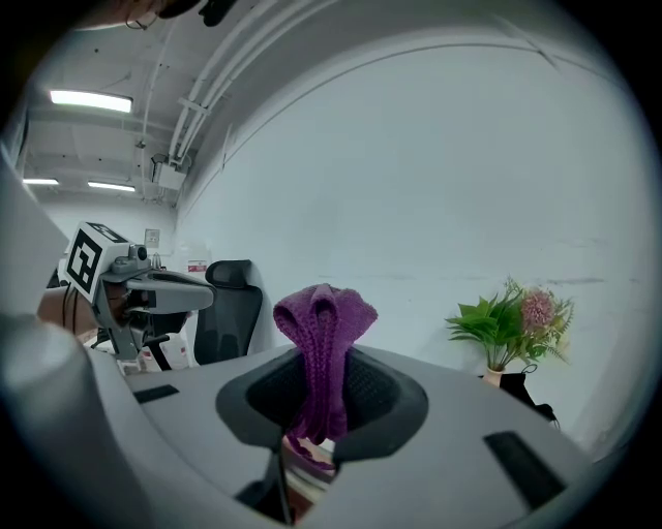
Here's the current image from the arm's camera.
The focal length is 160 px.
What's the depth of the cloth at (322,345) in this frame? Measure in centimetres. 8.5
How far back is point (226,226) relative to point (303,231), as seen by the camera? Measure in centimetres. 44.0
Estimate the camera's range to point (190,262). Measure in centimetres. 111.1
